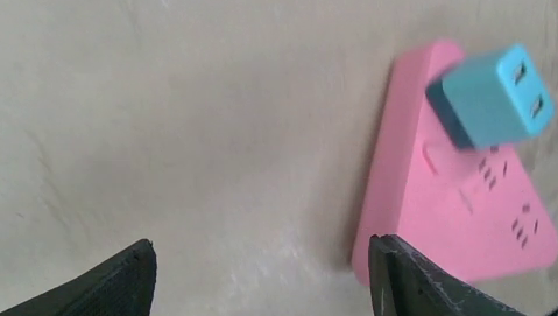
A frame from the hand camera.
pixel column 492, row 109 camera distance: 8.9 inches
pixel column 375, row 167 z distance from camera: 10.3 inches
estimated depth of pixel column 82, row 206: 9.1 inches
